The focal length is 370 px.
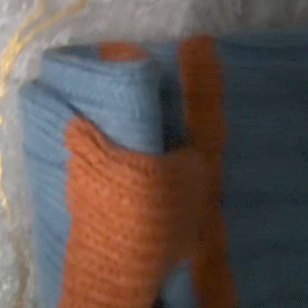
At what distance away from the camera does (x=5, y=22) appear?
85 mm

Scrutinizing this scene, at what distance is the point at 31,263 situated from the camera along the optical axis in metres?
0.103

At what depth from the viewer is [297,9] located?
0.330 feet

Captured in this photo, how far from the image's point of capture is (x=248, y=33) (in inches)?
3.88

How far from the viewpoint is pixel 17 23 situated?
0.281 feet

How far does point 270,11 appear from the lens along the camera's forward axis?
99 mm

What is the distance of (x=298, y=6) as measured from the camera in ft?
0.329

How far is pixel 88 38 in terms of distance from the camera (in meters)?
0.091

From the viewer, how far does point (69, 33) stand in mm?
89
